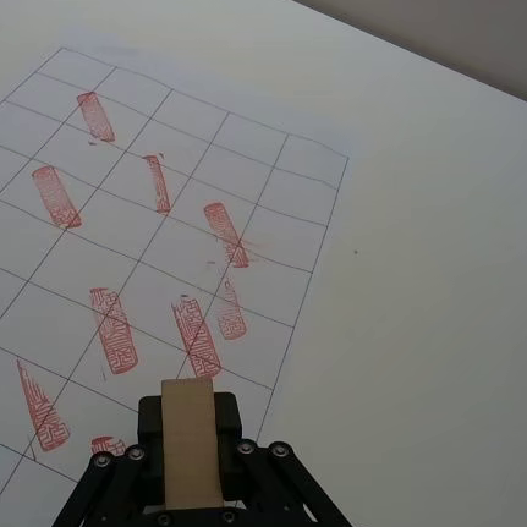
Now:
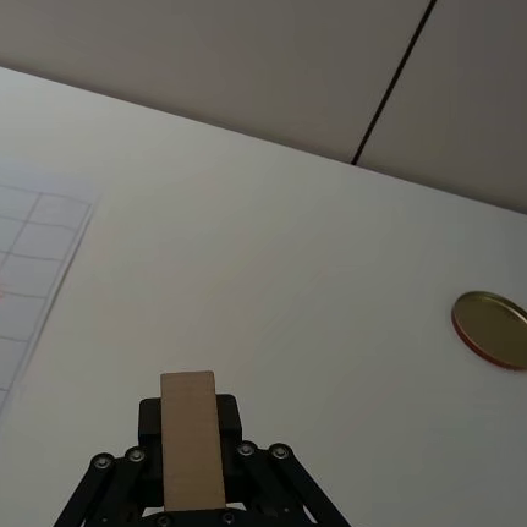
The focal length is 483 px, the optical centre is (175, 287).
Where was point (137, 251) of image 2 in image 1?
[413, 229]
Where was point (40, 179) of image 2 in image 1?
[288, 115]
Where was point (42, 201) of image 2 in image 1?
[292, 144]
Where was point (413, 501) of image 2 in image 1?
out of view
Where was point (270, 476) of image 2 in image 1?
on the gripper
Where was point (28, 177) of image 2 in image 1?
[273, 111]
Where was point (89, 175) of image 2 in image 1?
[345, 120]
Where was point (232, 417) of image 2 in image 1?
on the gripper
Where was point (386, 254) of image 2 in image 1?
out of view
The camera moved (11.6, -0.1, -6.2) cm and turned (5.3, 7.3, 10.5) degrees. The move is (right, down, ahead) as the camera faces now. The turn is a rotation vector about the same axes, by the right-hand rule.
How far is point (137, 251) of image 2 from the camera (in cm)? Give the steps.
Match in image 1: (413, 229)
Lens distortion: small
Without the rotation = (413, 229) rotated by (-5.3, -7.3, -10.5) degrees = (330, 241)
Parallax in x = 330 - 137 = 193 px
Pixels from centre = 330 - 175 = 155 px
Depth = (focal length · move right - pixels from centre · move ahead) / parallax = (483 · 11.6 - 155 · (-6.2)) / 193 = (5602.8 - (-961)) / 193 = 6563.8 / 193 = 34.0 cm
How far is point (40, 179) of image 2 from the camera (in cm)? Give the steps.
Match in image 1: (288, 115)
Lens distortion: small
Without the rotation = (288, 115) rotated by (-5.3, -7.3, -10.5) degrees = (195, 155)
Parallax in x = 195 - 40 = 155 px
Pixels from centre = 195 - 175 = 20 px
Depth = (focal length · move right - pixels from centre · move ahead) / parallax = (483 · 11.6 - 20 · (-6.2)) / 155 = (5602.8 - (-124)) / 155 = 5726.8 / 155 = 36.9 cm
